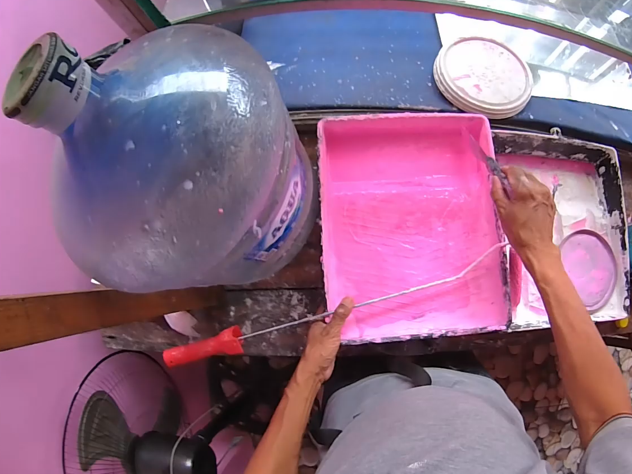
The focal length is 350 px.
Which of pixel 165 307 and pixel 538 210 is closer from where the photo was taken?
pixel 538 210

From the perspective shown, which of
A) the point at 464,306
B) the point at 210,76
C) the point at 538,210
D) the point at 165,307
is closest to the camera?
the point at 210,76

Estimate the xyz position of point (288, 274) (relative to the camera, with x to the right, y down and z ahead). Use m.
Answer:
(-0.048, 0.064, 0.597)

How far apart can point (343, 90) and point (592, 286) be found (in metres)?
0.584

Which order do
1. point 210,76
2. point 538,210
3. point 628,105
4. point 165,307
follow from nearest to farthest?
point 210,76
point 538,210
point 165,307
point 628,105

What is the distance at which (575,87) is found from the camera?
2.543 feet

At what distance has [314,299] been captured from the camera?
58.6cm

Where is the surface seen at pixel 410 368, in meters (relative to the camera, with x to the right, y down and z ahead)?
(0.126, 0.180, 0.437)

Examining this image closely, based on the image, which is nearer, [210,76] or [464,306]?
[210,76]

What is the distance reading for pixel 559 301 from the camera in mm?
304

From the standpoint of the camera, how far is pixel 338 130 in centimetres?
55.2

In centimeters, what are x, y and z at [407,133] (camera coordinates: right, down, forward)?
(14.6, -17.8, 55.6)

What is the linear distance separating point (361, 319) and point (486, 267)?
21.4 cm

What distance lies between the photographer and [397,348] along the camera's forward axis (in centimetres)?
51.5

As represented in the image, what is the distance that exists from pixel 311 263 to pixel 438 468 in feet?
1.323

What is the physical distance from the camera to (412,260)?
522 mm

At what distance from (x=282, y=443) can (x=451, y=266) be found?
35.8 cm

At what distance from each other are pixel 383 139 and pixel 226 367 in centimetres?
113.7

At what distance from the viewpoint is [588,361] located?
262mm

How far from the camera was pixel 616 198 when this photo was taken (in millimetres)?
474

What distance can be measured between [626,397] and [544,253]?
196 mm

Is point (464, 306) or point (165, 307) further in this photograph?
point (464, 306)

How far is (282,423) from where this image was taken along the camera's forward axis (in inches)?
15.40
